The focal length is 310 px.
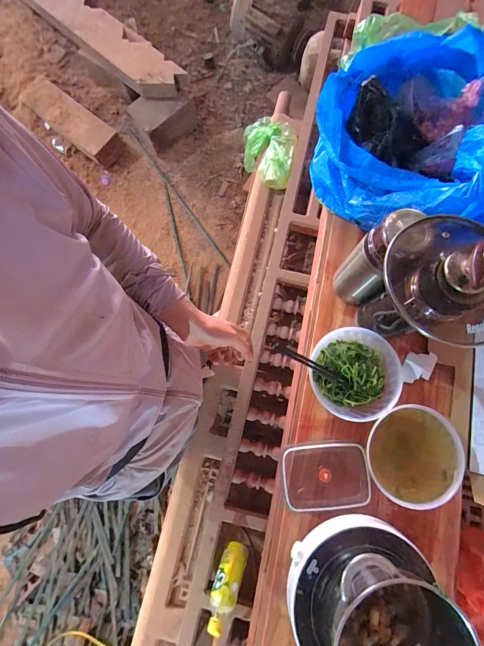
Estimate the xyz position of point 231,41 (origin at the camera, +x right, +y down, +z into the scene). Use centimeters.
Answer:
(-5.9, -157.1, 170.7)

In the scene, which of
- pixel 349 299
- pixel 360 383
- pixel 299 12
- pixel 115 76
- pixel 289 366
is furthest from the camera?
pixel 299 12

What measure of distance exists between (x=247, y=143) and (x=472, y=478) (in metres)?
1.15

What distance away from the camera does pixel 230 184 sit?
1.57 m

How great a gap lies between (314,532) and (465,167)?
0.73m

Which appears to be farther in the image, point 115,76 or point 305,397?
point 115,76

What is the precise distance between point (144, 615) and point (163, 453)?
2.061 ft

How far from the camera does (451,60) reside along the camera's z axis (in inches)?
27.79

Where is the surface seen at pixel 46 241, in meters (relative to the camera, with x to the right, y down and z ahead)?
(-0.141, -0.058, 0.220)

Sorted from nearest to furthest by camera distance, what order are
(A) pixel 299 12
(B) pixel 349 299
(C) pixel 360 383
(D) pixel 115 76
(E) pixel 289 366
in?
(C) pixel 360 383, (B) pixel 349 299, (E) pixel 289 366, (D) pixel 115 76, (A) pixel 299 12

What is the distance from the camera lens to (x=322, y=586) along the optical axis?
1.685ft

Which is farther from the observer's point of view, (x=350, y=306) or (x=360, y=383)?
(x=350, y=306)

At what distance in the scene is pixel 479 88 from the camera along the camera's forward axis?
63.4cm

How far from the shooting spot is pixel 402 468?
614 mm

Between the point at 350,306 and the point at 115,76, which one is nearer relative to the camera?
the point at 350,306

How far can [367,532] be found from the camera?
546mm

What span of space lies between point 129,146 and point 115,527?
175.4 cm

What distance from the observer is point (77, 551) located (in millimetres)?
1176

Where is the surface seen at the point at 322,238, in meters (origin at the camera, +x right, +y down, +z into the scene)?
(0.220, -0.232, 0.836)

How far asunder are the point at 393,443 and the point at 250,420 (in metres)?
0.35

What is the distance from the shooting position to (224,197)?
1.57 m

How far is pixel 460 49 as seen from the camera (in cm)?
68.5

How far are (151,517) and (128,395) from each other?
3.945 ft
